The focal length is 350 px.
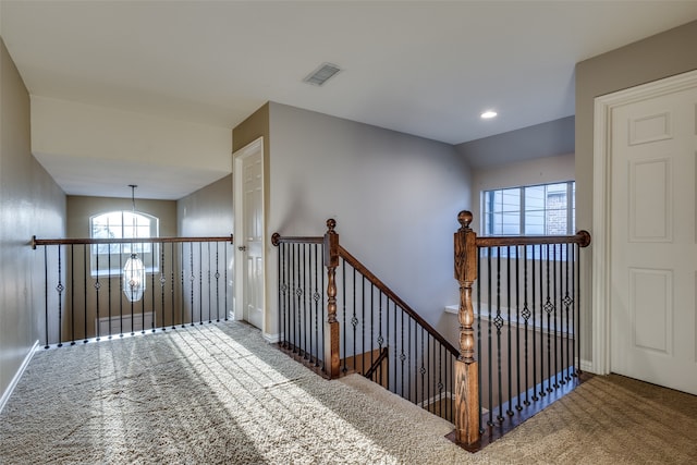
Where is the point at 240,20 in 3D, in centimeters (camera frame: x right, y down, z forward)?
(-65, -128, 208)

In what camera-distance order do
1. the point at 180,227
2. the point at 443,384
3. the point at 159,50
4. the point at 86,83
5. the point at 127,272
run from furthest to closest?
the point at 180,227 > the point at 443,384 > the point at 127,272 > the point at 86,83 > the point at 159,50

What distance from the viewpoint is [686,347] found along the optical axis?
220 centimetres

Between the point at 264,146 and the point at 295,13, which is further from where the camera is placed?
the point at 264,146

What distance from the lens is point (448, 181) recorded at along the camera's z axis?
16.7ft

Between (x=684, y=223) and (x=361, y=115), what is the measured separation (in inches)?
112

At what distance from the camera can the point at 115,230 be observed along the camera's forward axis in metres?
7.38

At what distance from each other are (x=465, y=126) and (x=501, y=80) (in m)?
1.29

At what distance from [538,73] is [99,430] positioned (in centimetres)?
382

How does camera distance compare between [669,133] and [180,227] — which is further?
[180,227]

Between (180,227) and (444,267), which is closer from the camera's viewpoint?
(444,267)

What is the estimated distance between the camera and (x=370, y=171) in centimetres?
415

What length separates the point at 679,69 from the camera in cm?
219

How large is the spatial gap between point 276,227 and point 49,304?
329cm

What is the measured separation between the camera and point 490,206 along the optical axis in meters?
5.42

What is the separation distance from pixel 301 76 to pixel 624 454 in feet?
10.1

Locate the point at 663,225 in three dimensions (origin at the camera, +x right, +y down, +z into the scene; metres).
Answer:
(2.08, -0.04, 2.28)

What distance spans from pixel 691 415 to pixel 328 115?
361 cm

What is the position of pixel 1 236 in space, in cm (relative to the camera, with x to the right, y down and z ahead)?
(-217, 3, 216)

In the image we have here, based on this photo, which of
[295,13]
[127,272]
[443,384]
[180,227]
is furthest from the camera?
[180,227]

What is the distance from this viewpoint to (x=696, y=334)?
7.11 feet

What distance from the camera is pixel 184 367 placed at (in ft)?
8.76

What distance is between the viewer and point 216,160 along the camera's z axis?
13.5 feet
